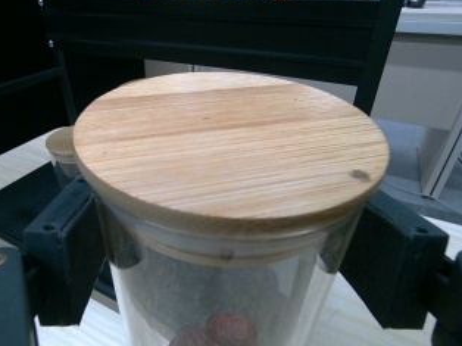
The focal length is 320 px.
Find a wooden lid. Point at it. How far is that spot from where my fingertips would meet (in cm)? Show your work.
Where the fingertips would meet: at (211, 188), depth ≈ 11.2 cm
Wooden lid: at (224, 153), depth ≈ 5.2 cm
Ahead = object depth - fingertip depth = 5.2 - 11.2 = -6.0 cm
Right of the fingertips ≈ -0.3 cm
Down from the fingertips ≈ -0.9 cm
Distance = √(ahead² + right² + down²) = √((-6.0)² + (-0.3)² + (-0.9)²) = 6.1 cm
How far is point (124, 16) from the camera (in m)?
0.357
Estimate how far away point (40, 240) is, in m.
0.065
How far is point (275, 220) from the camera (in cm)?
4.2
